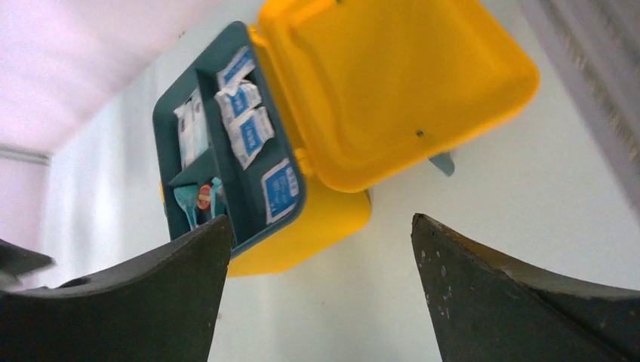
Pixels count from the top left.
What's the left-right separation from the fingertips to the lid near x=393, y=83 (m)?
Right: 0.056 metres
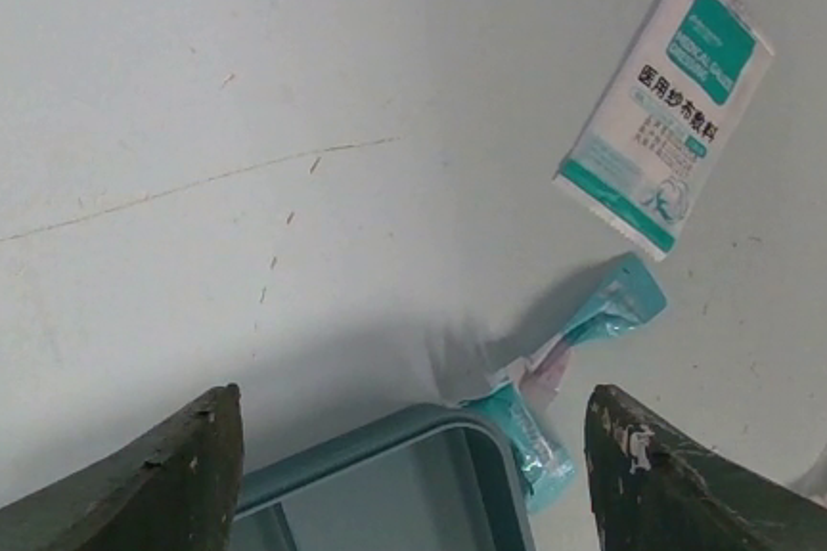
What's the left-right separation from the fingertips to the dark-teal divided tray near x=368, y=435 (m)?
Left: 0.015 metres
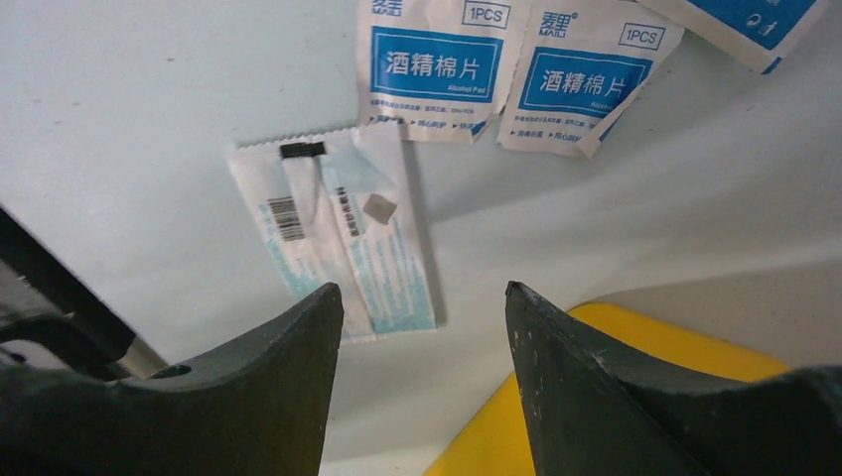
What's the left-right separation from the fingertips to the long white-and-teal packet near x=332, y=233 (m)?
Left: 0.035 metres
